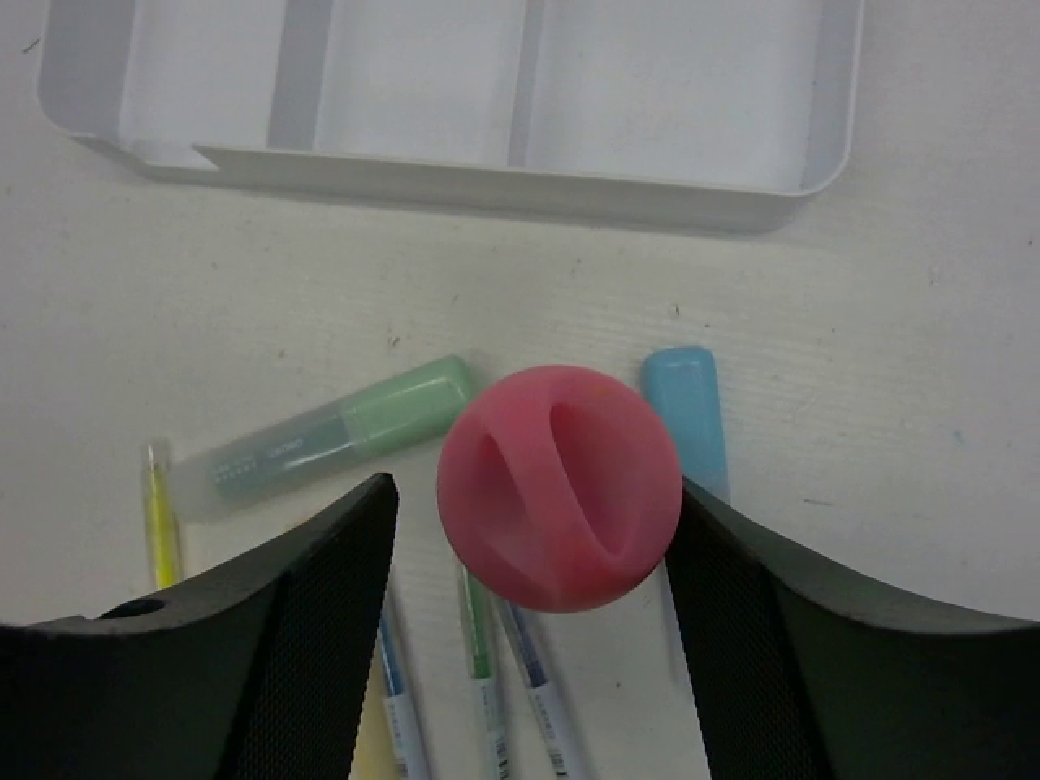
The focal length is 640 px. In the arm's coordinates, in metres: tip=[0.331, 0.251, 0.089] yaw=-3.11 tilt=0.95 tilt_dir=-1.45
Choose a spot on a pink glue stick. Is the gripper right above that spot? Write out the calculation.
Pink glue stick: at (561, 488)
Spot straight below the gripper: (527, 477)
Gap right in the image: about 0.011 m
Gap up in the image: about 0.001 m
Image right, in the arm's axes = (cos(yaw), sin(yaw)) = (cos(-3.11), sin(-3.11)) = (-1.000, -0.032)
Image up, in the arm's axes = (-sin(yaw), cos(yaw)) = (0.032, -1.000)
Move = gap right * image right + gap up * image up = 0.011 * (-1.000, -0.032) + 0.001 * (0.032, -1.000) = (-0.011, -0.001) m
Goal = tip + move = (0.331, 0.251) + (-0.011, -0.001) = (0.320, 0.250) m
Distance to move = sqrt((-0.011)^2 + (-0.001)^2) = 0.011 m
Lined up (within 0.02 m)? 0.011 < 0.02, so yes
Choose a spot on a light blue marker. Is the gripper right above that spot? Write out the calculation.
Light blue marker: at (683, 407)
Spot straight below the gripper: (527, 477)
Gap right in the image: about 0.043 m
Gap up in the image: about 0.020 m
Image right, in the arm's axes = (cos(yaw), sin(yaw)) = (cos(-3.11), sin(-3.11)) = (-1.000, -0.032)
Image up, in the arm's axes = (-sin(yaw), cos(yaw)) = (0.032, -1.000)
Move = gap right * image right + gap up * image up = 0.043 * (-1.000, -0.032) + 0.020 * (0.032, -1.000) = (-0.042, -0.021) m
Goal = tip + move = (0.331, 0.251) + (-0.042, -0.021) = (0.289, 0.230) m
Distance to move = sqrt((-0.042)^2 + (-0.021)^2) = 0.047 m
Lined up (within 0.02 m)? 0.047 >= 0.02, so no
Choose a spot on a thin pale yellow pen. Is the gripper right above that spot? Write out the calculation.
Thin pale yellow pen: at (158, 520)
Spot straight below the gripper: (527, 477)
Gap right in the image: about -0.149 m
Gap up in the image: about -0.022 m
Image right, in the arm's axes = (cos(yaw), sin(yaw)) = (cos(-3.11), sin(-3.11)) = (-1.000, -0.032)
Image up, in the arm's axes = (-sin(yaw), cos(yaw)) = (0.032, -1.000)
Move = gap right * image right + gap up * image up = -0.149 * (-1.000, -0.032) + (-0.022) * (0.032, -1.000) = (0.148, 0.027) m
Goal = tip + move = (0.331, 0.251) + (0.148, 0.027) = (0.479, 0.278) m
Distance to move = sqrt(0.148^2 + 0.027^2) = 0.150 m
Lined up (within 0.02 m)? 0.150 >= 0.02, so no
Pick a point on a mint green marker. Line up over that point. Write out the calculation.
Mint green marker: at (350, 431)
Spot straight below the gripper: (527, 477)
Gap right in the image: about -0.069 m
Gap up in the image: about 0.012 m
Image right, in the arm's axes = (cos(yaw), sin(yaw)) = (cos(-3.11), sin(-3.11)) = (-1.000, -0.032)
Image up, in the arm's axes = (-sin(yaw), cos(yaw)) = (0.032, -1.000)
Move = gap right * image right + gap up * image up = -0.069 * (-1.000, -0.032) + 0.012 * (0.032, -1.000) = (0.069, -0.010) m
Goal = tip + move = (0.331, 0.251) + (0.069, -0.010) = (0.400, 0.241) m
Distance to move = sqrt(0.069^2 + (-0.010)^2) = 0.070 m
Already lined up (within 0.02 m)? 0.070 >= 0.02, so no
